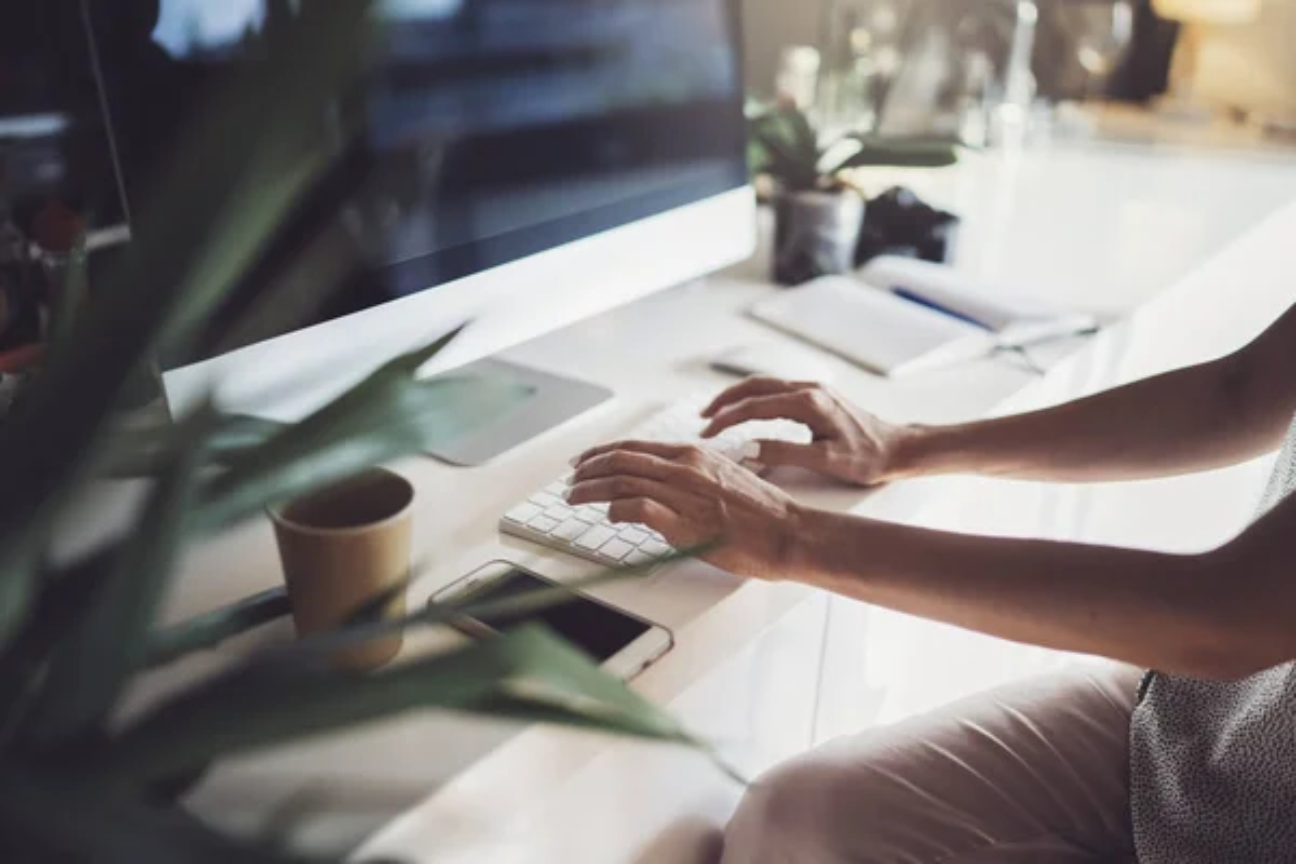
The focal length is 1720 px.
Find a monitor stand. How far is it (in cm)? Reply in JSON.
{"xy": [523, 417], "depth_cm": 123.9}
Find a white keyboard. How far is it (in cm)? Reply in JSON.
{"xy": [633, 538], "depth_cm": 107.5}
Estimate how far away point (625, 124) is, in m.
1.274
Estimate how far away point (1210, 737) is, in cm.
112.8
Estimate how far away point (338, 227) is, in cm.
109.7
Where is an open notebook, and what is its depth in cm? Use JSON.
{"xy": [912, 318], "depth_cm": 142.0}
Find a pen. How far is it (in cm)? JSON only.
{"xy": [938, 307], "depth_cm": 147.2}
